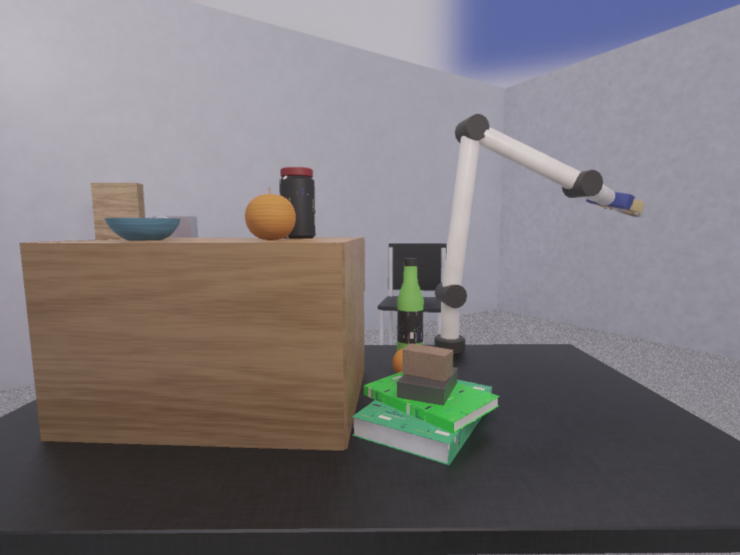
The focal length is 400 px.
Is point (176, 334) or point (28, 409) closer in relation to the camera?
point (176, 334)

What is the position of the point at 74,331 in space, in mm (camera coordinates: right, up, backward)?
(-404, -74, -550)

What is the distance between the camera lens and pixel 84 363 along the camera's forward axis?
21.84 inches

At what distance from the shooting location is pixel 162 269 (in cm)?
53.1

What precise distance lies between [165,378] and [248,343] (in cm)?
12.9

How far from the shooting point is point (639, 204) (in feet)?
3.17

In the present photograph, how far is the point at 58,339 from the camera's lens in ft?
1.81

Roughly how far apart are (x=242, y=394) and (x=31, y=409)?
42.0cm

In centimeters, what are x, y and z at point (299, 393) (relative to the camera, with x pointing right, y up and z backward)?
(-9.5, -15.6, -54.0)

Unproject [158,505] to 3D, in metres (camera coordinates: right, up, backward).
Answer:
(-0.230, -0.249, -0.439)

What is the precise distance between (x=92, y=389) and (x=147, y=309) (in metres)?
0.14

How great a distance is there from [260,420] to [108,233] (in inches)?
78.27

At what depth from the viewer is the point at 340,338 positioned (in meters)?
0.53

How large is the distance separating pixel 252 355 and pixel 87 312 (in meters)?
0.23

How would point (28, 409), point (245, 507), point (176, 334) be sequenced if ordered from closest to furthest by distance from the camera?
point (245, 507) < point (176, 334) < point (28, 409)

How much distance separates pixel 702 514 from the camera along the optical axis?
0.42 m

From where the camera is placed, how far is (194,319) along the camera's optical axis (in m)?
0.54

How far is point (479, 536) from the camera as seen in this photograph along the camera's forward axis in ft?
1.32

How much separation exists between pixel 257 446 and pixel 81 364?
26.7cm

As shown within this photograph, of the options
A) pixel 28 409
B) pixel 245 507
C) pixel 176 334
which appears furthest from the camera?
pixel 28 409

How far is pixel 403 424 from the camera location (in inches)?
22.00

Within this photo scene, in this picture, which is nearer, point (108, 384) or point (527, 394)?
point (108, 384)
